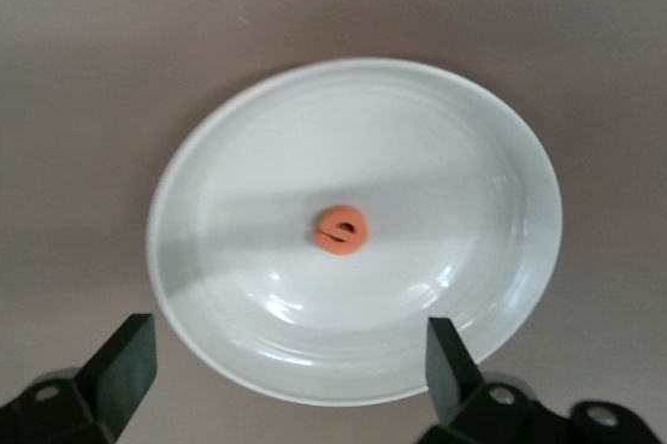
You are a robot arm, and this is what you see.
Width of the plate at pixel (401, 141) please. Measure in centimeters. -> ~20 cm
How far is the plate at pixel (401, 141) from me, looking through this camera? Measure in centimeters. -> ~22 cm
